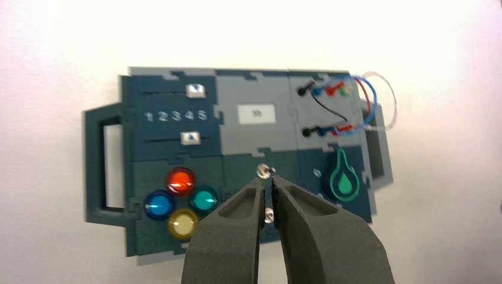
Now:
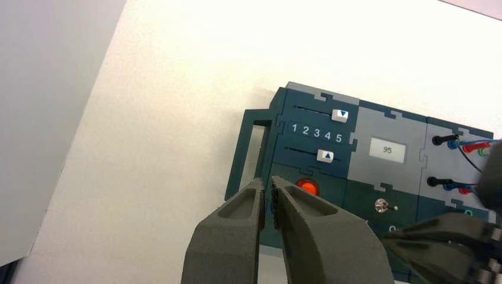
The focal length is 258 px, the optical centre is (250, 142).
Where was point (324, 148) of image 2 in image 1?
[187, 130]
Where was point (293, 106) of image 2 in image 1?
[142, 93]
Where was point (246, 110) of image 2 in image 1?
[86, 112]
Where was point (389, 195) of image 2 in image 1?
[269, 158]
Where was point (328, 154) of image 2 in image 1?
[190, 135]
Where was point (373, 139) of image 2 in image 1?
[239, 107]
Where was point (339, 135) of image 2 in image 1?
[202, 112]
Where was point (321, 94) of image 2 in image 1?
[171, 72]
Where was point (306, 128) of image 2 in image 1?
[163, 113]
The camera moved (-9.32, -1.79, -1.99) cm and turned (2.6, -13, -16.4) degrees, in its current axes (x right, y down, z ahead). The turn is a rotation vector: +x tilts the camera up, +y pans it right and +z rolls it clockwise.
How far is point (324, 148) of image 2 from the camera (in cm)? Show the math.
In image 1: (187, 130)
Lens distortion: small
Without the rotation = (187, 130) rotated by (-2.6, 13, 16.4) degrees = (250, 133)
Disparity in x = 250 − 324 = -74 px
Pixels from centre = 250 − 250 = 0 px
Depth = (focal length × move right − pixels from centre × move ahead) / disparity = (258 × (-9.32) − 0 × (-1.99)) / (-74) = (-2404.56 − 0) / (-74) = -2404.56 / (-74) = 32.5 cm
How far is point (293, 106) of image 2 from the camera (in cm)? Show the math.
In image 1: (142, 93)
Lens distortion: small
Without the rotation = (142, 93) rotated by (-2.6, 13, 16.4) degrees = (221, 89)
Disparity in x = 221 − 293 = -72 px
Pixels from centre = 221 − 250 = -29 px
Depth = (focal length × move right − pixels from centre × move ahead) / disparity = (258 × (-9.32) − (-29) × (-1.99)) / (-72) = (-2404.56 − 57.71) / (-72) = -2462.27 / (-72) = 34.2 cm
